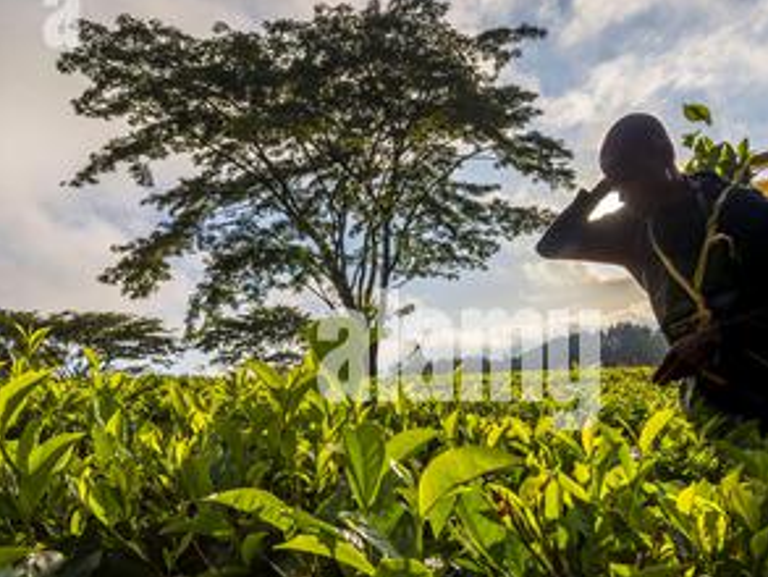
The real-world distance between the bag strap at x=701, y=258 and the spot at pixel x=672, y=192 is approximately 0.68 metres.
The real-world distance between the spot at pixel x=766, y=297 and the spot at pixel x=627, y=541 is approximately 1.42 metres.
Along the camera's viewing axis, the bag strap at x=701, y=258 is 2.12 metres out.
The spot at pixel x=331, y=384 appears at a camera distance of 1.44 metres.
